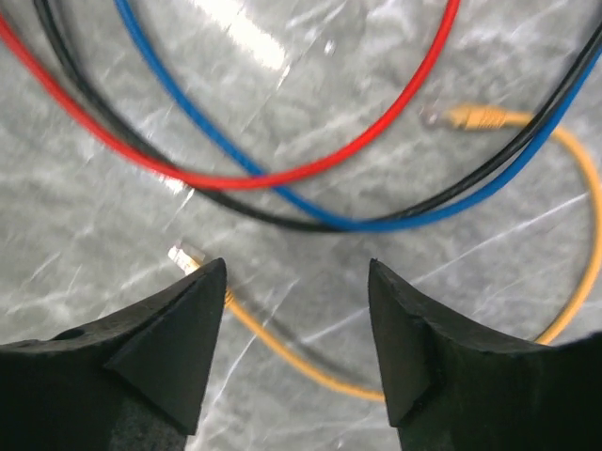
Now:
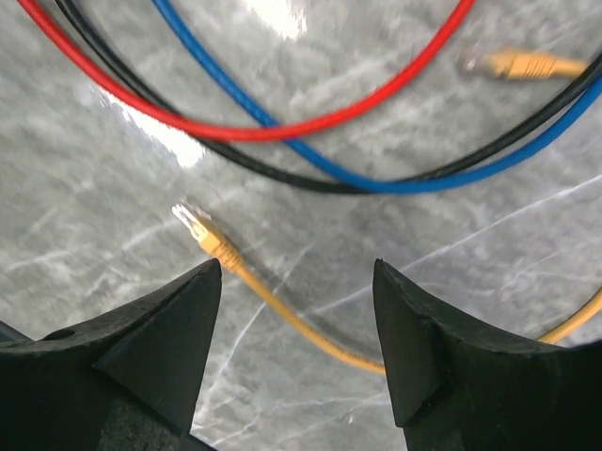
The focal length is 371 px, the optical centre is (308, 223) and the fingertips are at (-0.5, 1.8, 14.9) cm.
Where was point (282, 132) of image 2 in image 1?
[270, 179]
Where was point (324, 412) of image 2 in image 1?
[314, 438]
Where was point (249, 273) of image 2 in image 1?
[240, 308]
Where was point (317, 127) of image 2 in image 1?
[301, 174]
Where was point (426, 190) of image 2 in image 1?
[400, 227]
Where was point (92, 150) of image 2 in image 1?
[94, 199]
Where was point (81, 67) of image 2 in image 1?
[85, 125]
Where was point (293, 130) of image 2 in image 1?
[279, 177]
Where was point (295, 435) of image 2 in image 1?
out of view
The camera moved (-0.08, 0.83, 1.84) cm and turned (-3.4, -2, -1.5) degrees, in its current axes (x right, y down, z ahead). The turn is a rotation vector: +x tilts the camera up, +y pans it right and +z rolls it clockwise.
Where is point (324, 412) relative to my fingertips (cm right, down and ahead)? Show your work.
Match in image 1: (314, 438)
Lens distortion: small
Corrected for the turn = (314, 438) rotated by (3.4, 2, 1.5) degrees = (321, 410)
Shift in x = 321 - 324 = -3 px, too small to triangulate
Depth by eye ≈ 23.3 cm
Right of the camera ≈ 1.1 cm
Down from the camera ≈ 12.0 cm
Offset = (right, down, depth) - fingertips = (1.1, 12.0, 23.3) - (-0.5, 1.8, 14.9) = (1.6, 10.2, 8.4) cm
If I closed now, would that point be between the fingertips? no
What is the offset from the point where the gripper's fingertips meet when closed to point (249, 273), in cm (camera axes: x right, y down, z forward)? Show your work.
Match in image 1: (240, 308)
Lens distortion: small
Corrected for the turn = (240, 308) rotated by (3.4, 2, 1.5) degrees = (252, 283)
Shift in y = 283 - 273 = 10 px
Pixels from centre = 283 - 223 = 60 px
Depth = (focal length × move down - pixels from centre × move ahead) / shift = (371 × 0.83 - 60 × 1.84) / 10 = (307.93 - 110.4) / 10 = 197.53 / 10 = 19.8 cm
Right of the camera = (x - centre x) × depth / focal length = (249 - 308) × 19.8 / 371 = -3.1 cm
Down from the camera = (y - centre y) × depth / focal length = (273 - 223) × 19.8 / 371 = 2.7 cm
Offset = (right, down, depth) - fingertips = (-3.1, 2.7, 19.8) - (-0.5, 1.8, 14.9) = (-2.6, 0.9, 4.9) cm
If I closed now, would that point be between the fingertips? no
